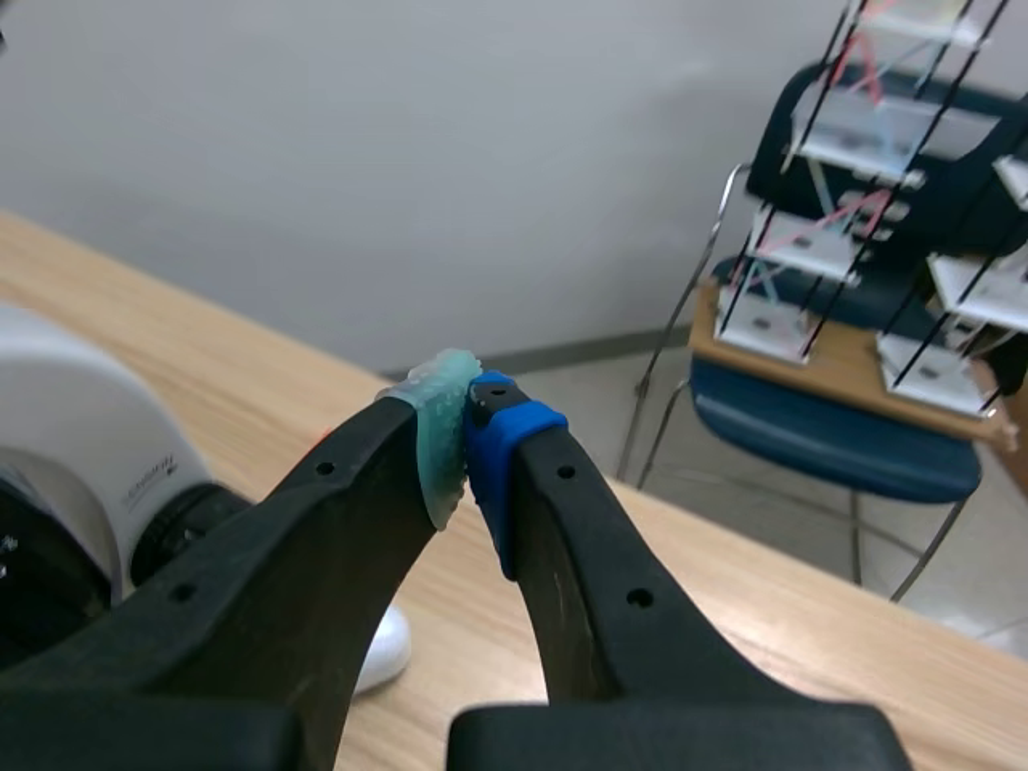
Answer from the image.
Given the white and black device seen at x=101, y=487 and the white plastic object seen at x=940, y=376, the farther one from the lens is the white plastic object.
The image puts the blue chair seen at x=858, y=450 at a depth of ninety-four centimetres.
